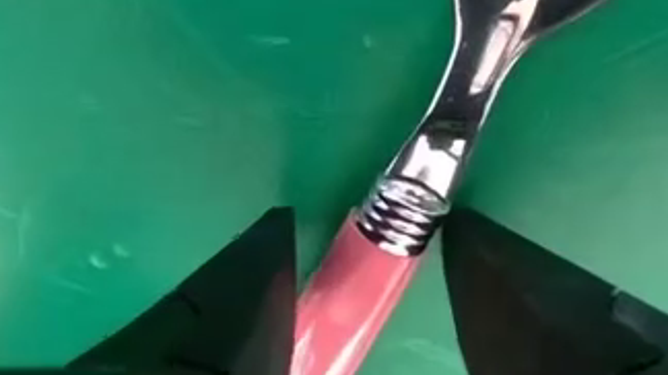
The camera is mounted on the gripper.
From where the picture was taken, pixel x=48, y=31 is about 9.2 cm away.
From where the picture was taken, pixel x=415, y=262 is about 10.5 cm away.
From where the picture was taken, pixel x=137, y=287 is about 11.9 cm away.
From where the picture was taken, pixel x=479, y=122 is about 9.1 cm away.
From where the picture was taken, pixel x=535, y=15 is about 8.2 cm away.
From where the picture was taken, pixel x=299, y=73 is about 9.1 cm away.
